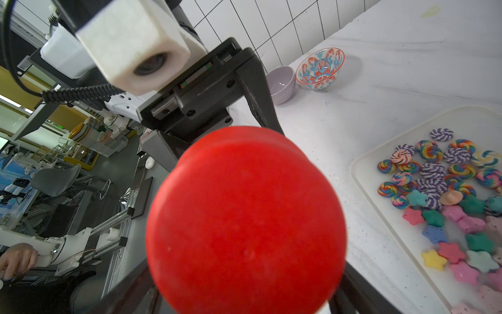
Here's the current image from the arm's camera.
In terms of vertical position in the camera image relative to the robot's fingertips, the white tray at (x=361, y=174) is further up.
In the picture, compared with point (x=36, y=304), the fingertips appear higher.
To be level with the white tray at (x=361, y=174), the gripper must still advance 228 millimetres.
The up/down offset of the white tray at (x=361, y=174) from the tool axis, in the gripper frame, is 91 millimetres down.
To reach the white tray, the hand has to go right.
